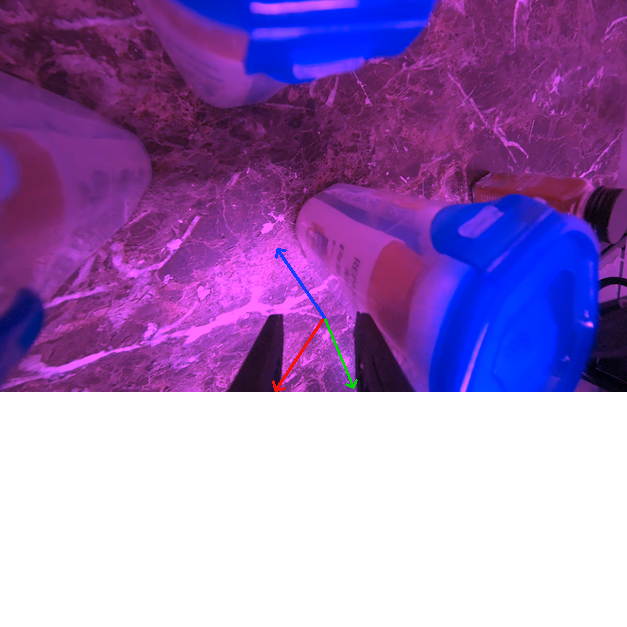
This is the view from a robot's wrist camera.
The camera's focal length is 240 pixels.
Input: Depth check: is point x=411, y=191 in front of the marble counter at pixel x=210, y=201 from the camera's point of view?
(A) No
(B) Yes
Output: A
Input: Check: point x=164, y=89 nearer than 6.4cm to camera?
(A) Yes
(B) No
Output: B
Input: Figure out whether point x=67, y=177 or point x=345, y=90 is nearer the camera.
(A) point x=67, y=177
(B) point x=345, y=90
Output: A
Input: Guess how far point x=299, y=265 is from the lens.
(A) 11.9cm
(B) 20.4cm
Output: B
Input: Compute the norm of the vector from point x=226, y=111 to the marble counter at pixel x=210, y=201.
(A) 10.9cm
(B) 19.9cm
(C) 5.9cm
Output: C
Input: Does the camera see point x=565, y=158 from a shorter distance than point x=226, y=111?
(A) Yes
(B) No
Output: B
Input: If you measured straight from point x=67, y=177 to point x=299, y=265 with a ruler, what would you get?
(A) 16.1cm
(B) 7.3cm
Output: A
